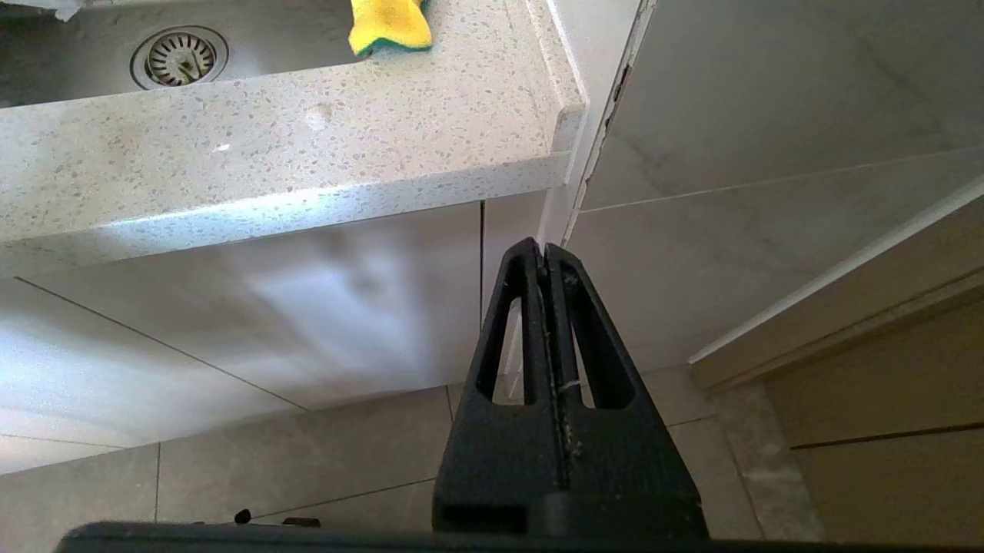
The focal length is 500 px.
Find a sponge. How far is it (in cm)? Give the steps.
Position in the image: (390, 24)
Edge pixels: (353, 27), (428, 27)
Apparent span = 428 - 353 = 75 px
Physical span: about 4.9 cm
Depth = focal length * physical span / apparent span = 500 * 4.9 / 75 = 32.7 cm
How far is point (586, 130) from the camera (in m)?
0.28
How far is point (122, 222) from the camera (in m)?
0.26
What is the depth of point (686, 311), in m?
0.67
